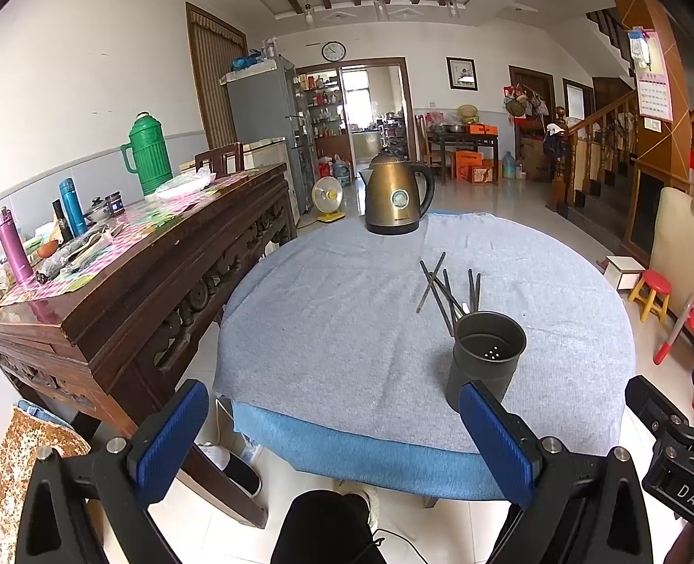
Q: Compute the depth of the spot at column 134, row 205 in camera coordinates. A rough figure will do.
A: Maybe 92 centimeters.
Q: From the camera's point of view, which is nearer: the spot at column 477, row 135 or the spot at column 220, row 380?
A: The spot at column 220, row 380 is nearer the lens.
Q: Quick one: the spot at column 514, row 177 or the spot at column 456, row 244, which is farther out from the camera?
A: The spot at column 514, row 177 is more distant.
